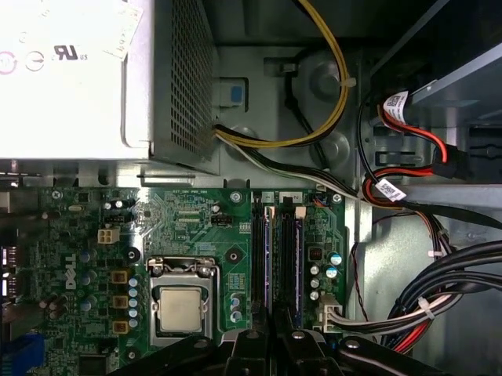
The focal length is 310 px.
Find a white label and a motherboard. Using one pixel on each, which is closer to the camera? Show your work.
White label: at (386, 187), depth ≈ 15.3 cm
Motherboard: at (133, 270), depth ≈ 22.8 cm
Comparison: 15.3 < 22.8
Answer: white label
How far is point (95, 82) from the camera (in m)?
0.084
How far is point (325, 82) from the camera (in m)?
0.233
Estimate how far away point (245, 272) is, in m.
0.227
